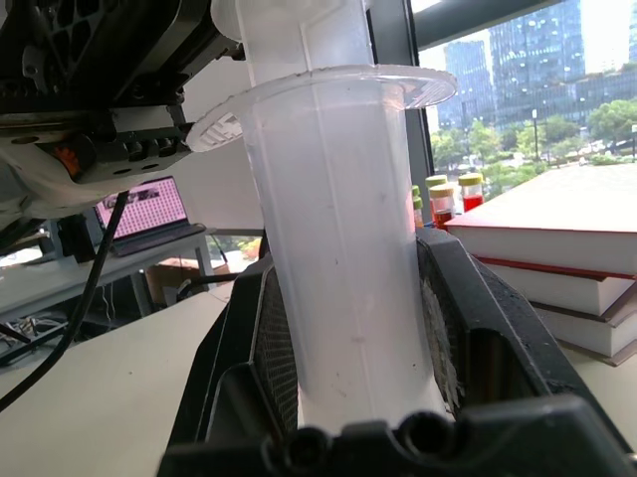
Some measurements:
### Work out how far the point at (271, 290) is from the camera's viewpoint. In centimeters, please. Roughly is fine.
It's about 9 centimeters away.

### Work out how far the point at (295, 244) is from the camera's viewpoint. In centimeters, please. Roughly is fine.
It's about 8 centimeters away.

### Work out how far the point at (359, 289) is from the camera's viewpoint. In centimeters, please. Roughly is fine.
It's about 8 centimeters away.

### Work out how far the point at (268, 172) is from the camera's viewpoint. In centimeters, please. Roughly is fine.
It's about 8 centimeters away.

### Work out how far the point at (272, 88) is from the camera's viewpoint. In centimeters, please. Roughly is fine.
It's about 7 centimeters away.

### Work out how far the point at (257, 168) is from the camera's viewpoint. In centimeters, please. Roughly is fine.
It's about 8 centimeters away.

